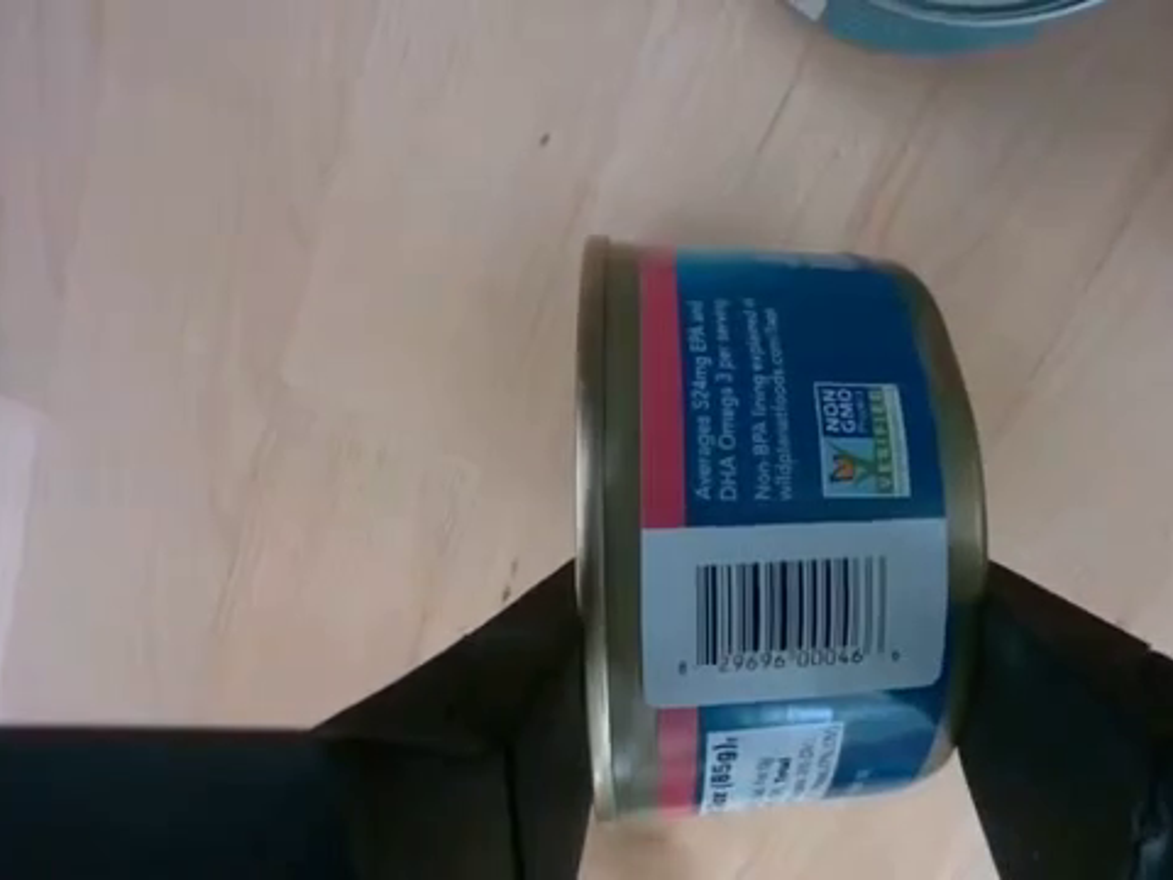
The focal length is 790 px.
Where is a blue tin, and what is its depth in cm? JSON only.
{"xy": [778, 529], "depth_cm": 8.2}
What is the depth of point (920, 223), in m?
0.149
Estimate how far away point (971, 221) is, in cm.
14.8
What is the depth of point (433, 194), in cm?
15.2
